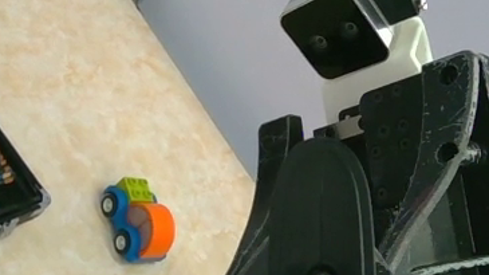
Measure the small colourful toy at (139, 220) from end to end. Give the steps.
Real size ≈ 10.1 cm
Edge pixels: (125, 177), (153, 261)
Apparent size = √((153 − 125)² + (261 − 177)²) = 89 px
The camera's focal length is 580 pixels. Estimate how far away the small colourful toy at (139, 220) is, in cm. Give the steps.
Depth = focal length × real size / apparent size = 580 × 10.1 / 89 = 65.8 cm
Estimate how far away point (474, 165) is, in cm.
21.6
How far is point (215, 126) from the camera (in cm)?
94.9
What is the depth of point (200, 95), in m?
1.031
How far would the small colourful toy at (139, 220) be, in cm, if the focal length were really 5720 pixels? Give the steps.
Depth = focal length × real size / apparent size = 5720 × 10.1 / 89 = 649.1 cm
